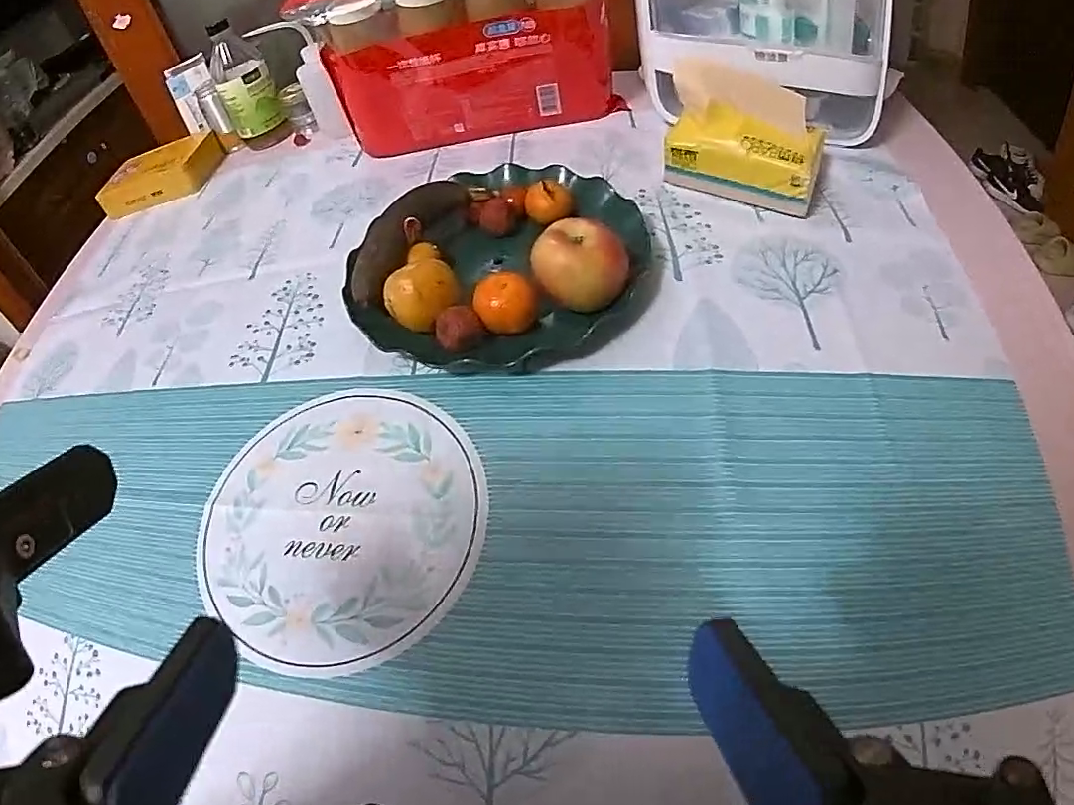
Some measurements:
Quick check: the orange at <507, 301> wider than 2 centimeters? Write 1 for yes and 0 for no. 1
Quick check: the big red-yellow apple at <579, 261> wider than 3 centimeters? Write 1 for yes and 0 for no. 1
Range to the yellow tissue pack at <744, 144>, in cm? 42.4 centimeters
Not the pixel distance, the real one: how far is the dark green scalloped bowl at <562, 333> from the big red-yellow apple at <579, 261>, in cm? 5.3 centimeters
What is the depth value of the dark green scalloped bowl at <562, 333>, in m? 0.411 meters
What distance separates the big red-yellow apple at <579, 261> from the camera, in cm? 37.9 centimeters
